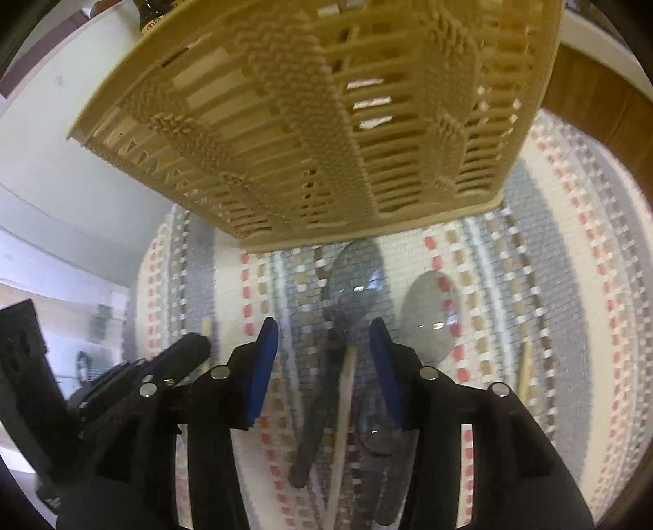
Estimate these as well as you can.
The depth offset of the spot at pixel (523, 275) relative to the spot at pixel (476, 109) is 55 mm.
Of the spot at pixel (438, 202) and the spot at pixel (346, 242), the more remote from the camera is the spot at pixel (346, 242).
Measured from the camera, the spot at pixel (358, 352) is 140 mm away.
Relative to the camera, the spot at pixel (244, 224) sits at a depth of 144 mm.
From the lens, the spot at pixel (490, 306) is about 123 mm away.
